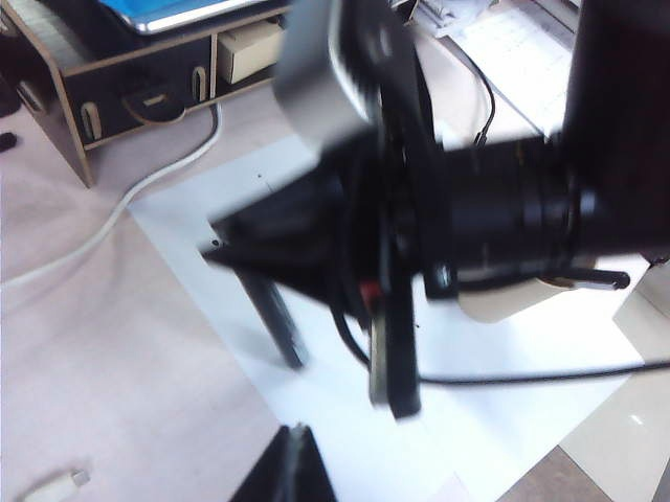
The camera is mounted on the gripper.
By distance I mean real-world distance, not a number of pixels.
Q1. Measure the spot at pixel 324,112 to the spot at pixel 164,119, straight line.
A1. 221mm

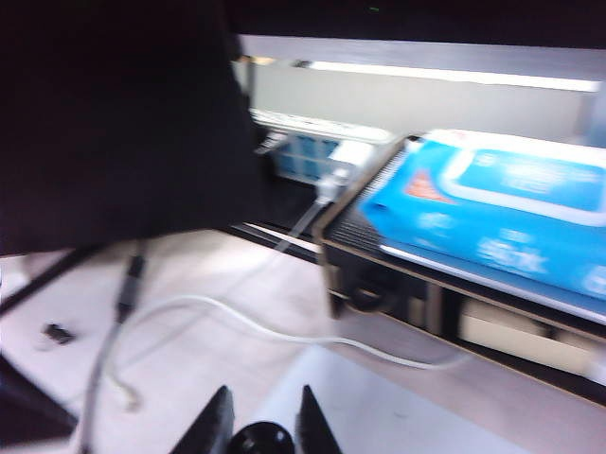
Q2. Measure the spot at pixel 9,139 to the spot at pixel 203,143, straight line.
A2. 188mm

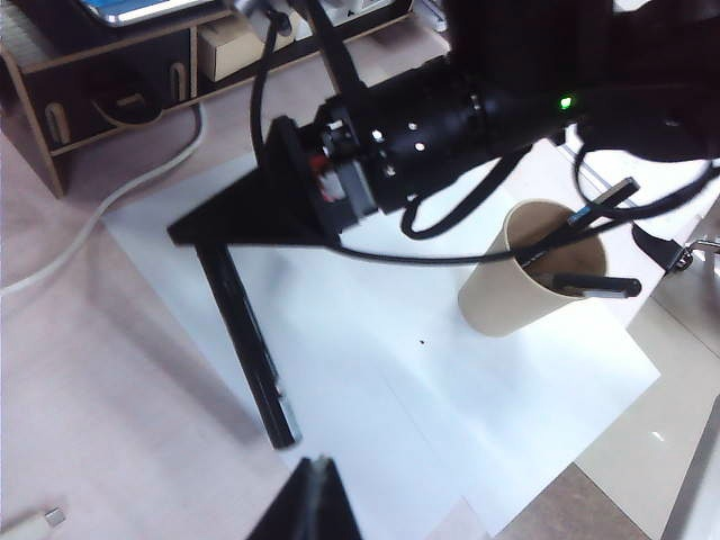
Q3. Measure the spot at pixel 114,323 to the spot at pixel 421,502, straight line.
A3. 223mm

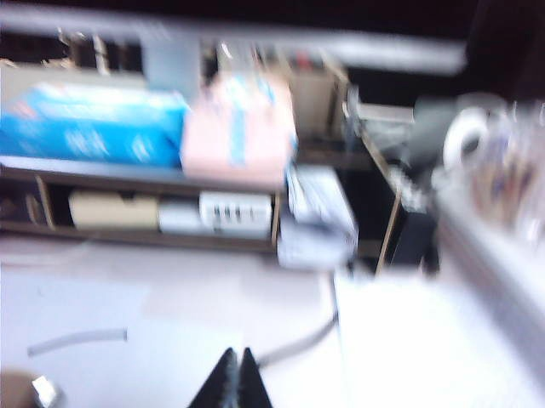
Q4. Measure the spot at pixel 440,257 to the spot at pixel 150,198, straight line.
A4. 377mm

